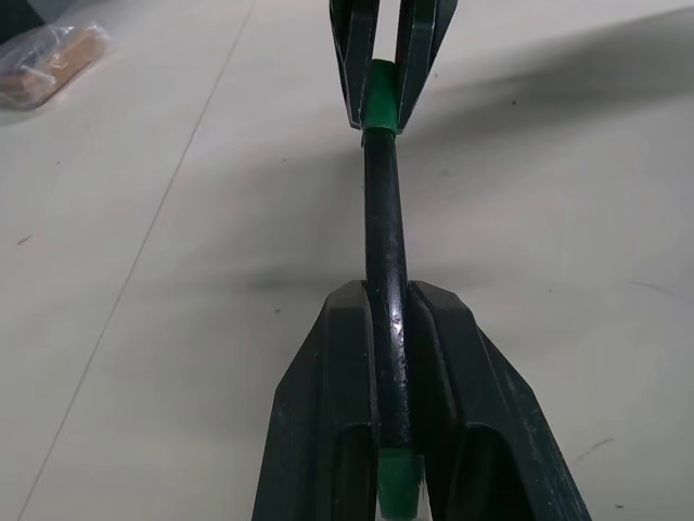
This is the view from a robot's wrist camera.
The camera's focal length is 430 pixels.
How far into the scene is the cap at (380, 98), counting from the camera?

4.8 inches.

How far back from the lens is the spot at pixel (412, 433)?

2.9 inches.

please estimate depth for the spot at pixel (393, 74)

5.0 inches.

Can you tell how far the spot at pixel (483, 122) is from the camera?

9.7 inches.

Which is the more faraway one, the spot at pixel (503, 135) or the spot at pixel (149, 202)?

The spot at pixel (149, 202).

how far is it the cap at (380, 98) to the spot at pixel (511, 152)

5.2 inches.

Need depth of the spot at pixel (511, 152) from the camera.

9.0 inches.

